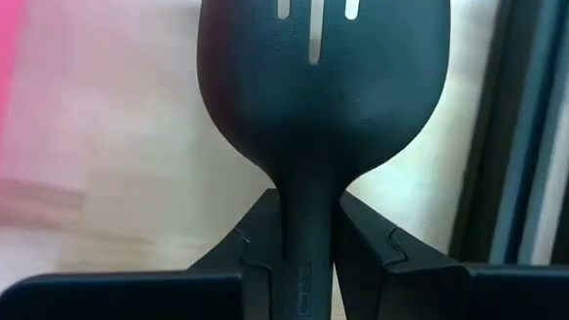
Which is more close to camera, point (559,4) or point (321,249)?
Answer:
point (321,249)
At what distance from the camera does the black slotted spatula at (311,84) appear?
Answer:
~0.075 metres
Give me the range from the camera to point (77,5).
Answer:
~0.105 metres
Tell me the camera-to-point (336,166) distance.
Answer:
~0.081 metres
